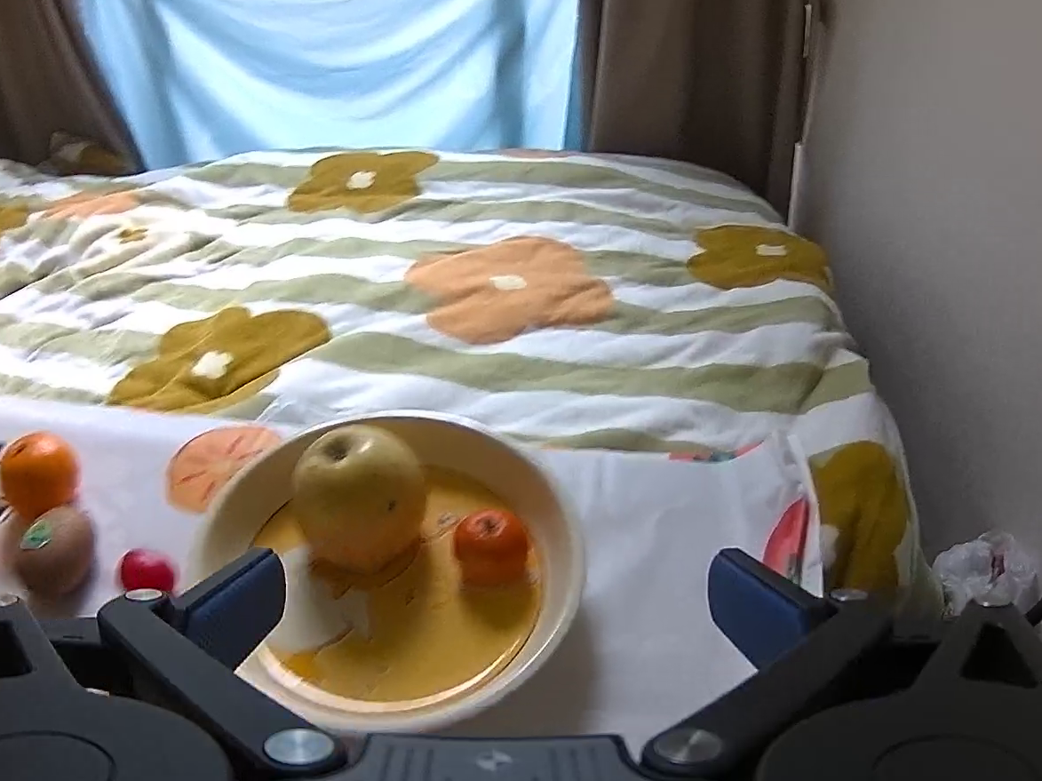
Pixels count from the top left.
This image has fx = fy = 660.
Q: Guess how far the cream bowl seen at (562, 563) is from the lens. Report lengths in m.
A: I'd say 0.320 m.
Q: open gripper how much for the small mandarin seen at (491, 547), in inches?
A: About 1.6 in.
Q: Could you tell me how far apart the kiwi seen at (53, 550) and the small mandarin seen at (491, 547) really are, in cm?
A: Close to 24.8 cm.
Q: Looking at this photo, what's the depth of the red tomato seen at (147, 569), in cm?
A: Its depth is about 31.7 cm.
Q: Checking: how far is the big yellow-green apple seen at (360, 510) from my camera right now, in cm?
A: Roughly 31.4 cm from the viewpoint.
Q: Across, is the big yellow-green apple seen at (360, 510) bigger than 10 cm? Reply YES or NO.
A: NO
